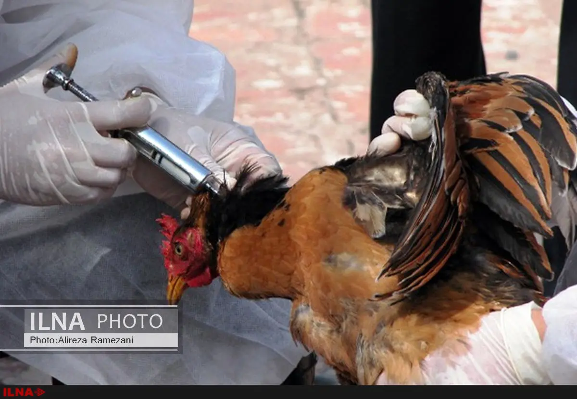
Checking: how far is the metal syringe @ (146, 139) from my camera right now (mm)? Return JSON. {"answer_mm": 1051}
